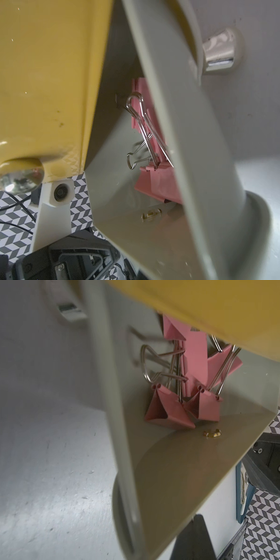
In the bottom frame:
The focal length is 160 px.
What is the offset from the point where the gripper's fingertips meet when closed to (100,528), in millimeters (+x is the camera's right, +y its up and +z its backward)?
(-61, -36, -63)

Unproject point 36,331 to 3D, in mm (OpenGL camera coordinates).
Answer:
(-54, 45, -109)

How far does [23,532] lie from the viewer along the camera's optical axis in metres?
0.119

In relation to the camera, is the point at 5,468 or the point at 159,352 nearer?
the point at 5,468

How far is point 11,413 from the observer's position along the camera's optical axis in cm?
10.8

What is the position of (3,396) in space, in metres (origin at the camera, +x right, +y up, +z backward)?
(-0.067, 0.011, -0.106)

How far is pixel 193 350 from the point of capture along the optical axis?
13.4 centimetres

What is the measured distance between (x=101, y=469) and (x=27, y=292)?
0.110m

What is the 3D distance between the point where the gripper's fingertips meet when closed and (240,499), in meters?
0.464

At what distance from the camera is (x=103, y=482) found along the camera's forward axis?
0.480 feet

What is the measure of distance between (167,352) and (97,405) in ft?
0.221

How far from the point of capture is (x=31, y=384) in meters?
0.111

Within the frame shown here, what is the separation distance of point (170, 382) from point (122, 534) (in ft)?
0.358

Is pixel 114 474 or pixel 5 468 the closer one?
pixel 5 468

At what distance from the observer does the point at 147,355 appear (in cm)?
12.6

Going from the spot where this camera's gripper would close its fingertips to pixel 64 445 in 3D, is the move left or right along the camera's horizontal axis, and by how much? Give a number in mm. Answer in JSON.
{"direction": "left", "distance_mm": 75}

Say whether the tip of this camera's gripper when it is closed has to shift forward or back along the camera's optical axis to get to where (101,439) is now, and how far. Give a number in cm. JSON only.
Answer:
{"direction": "forward", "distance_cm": 5.1}

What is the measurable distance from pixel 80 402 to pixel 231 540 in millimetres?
648

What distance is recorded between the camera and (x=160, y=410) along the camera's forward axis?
0.430ft

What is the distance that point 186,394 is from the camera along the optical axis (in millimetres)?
143

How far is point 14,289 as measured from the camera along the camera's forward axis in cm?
10.2

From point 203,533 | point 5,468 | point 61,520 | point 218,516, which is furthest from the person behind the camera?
point 218,516

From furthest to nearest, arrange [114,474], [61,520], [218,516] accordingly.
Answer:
[218,516] → [114,474] → [61,520]

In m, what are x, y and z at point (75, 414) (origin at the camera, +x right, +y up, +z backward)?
(-0.042, 0.003, -0.126)

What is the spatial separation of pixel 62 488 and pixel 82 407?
0.055 metres

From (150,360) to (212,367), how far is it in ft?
0.243
